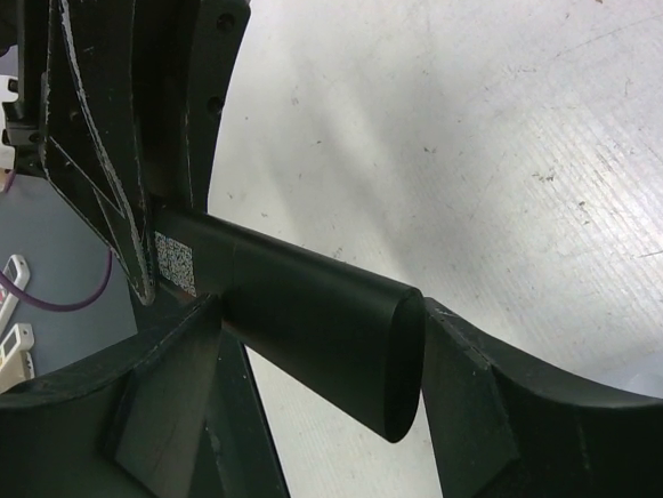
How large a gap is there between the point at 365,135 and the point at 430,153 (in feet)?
0.192

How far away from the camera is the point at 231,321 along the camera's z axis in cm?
14.3

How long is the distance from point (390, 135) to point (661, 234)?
0.180m

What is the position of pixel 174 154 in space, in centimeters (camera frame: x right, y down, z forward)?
(-6.4, -3.8, 18.1)

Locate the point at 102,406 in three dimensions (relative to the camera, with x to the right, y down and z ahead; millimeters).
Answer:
(-36, 25, 70)

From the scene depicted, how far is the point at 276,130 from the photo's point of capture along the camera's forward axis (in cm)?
40.5

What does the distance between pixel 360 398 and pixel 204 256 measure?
0.238ft

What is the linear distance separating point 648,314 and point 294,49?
0.341 metres

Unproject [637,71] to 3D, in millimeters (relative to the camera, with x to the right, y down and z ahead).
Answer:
(170, -98, 249)

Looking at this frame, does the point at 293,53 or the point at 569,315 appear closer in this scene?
the point at 569,315

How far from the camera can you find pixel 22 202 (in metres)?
0.696

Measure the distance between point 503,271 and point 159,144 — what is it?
0.205 metres

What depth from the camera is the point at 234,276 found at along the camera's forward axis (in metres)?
0.138

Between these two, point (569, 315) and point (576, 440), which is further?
point (569, 315)

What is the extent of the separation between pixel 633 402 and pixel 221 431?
1.211 ft

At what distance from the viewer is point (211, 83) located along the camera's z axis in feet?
0.580

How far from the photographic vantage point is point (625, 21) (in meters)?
0.257

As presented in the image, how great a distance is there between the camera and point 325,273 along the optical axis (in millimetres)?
116

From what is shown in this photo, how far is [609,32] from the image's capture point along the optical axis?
26.1cm

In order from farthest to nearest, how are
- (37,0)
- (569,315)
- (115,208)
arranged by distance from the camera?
(569,315) > (115,208) > (37,0)

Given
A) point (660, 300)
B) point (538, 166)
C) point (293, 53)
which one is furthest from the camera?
point (293, 53)

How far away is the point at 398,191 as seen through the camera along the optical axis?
323mm
